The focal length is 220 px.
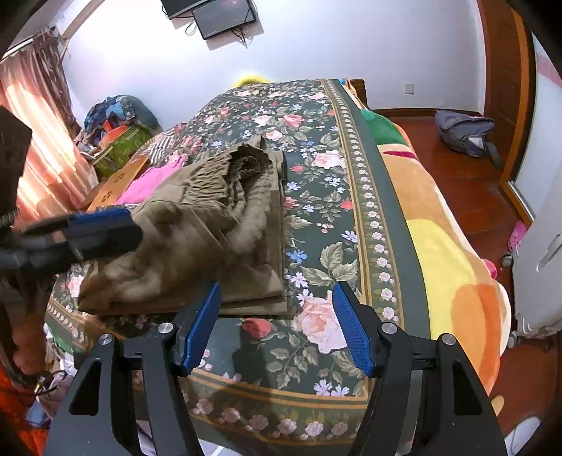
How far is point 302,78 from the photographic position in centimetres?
129.4

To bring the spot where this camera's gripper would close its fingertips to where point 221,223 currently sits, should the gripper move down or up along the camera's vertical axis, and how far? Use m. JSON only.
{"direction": "up", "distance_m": 0.043}

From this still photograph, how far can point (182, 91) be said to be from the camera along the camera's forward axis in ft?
4.458

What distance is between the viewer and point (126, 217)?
9.5 cm

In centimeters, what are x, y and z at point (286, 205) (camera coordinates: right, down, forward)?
(1.5, -3.5, 26.8)

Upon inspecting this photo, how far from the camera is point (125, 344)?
0.064 m

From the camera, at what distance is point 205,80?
1305mm

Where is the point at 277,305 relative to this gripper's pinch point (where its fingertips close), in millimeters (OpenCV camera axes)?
(1, 15, 19)

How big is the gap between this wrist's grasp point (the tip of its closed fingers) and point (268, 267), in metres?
0.027

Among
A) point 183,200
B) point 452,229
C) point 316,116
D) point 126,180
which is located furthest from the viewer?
point 126,180

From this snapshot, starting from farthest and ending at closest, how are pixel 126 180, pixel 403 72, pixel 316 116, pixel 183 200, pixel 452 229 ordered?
pixel 403 72, pixel 126 180, pixel 316 116, pixel 452 229, pixel 183 200

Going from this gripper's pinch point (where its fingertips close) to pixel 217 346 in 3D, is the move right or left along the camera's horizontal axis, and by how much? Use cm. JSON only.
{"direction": "left", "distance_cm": 3.9}

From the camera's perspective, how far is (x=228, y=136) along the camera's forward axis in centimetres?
44.8

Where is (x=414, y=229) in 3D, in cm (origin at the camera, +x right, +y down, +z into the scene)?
(16.1, -0.4, 21.3)

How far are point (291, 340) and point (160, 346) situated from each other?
95 mm

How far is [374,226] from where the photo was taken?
0.230 metres

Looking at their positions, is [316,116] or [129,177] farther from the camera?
[129,177]

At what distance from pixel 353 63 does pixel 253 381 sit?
1.789 metres

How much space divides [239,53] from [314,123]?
1.330 meters

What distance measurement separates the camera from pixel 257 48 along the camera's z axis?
111.8 centimetres

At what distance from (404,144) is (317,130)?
189 mm

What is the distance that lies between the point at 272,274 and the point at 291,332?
0.044m

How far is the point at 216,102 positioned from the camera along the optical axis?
0.733 meters

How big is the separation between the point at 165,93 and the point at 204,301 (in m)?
1.940

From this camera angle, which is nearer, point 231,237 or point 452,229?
point 231,237

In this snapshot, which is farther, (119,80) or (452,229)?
(119,80)

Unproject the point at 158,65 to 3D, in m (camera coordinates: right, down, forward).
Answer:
(-0.919, -1.328, 1.146)
